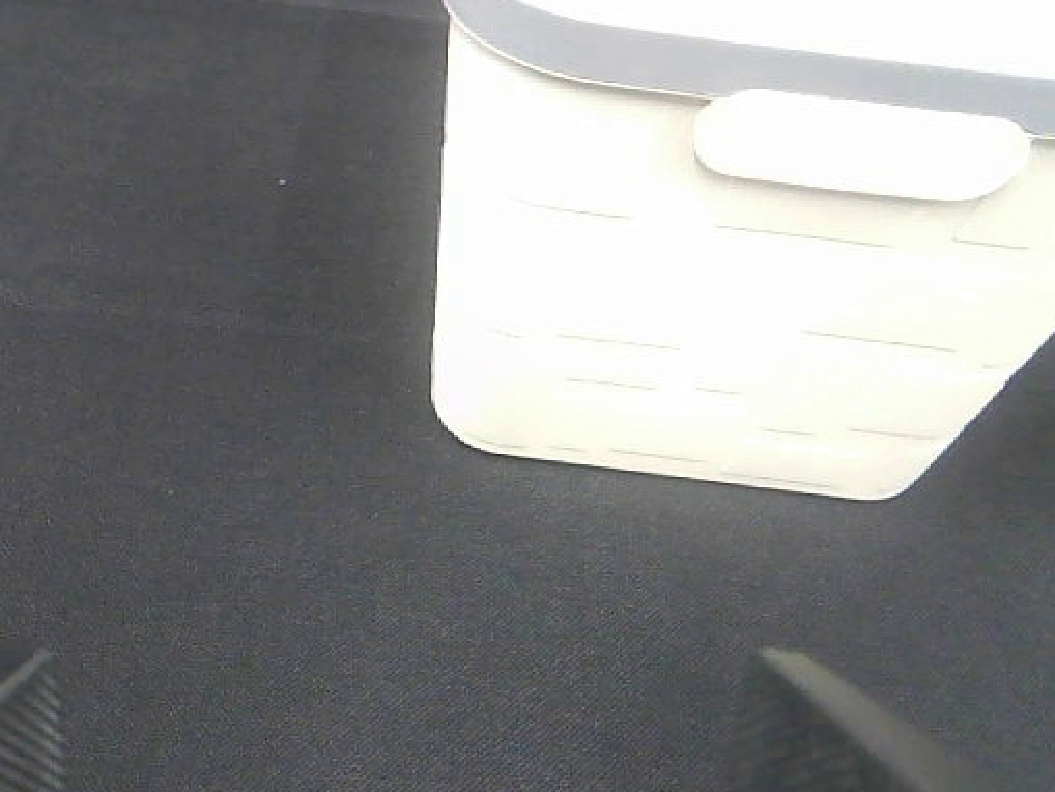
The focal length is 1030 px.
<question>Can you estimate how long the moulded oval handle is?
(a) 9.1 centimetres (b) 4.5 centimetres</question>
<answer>a</answer>
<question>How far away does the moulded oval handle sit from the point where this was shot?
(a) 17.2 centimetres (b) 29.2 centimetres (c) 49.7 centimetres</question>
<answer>b</answer>
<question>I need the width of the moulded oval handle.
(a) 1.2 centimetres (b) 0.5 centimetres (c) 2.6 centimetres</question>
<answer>c</answer>
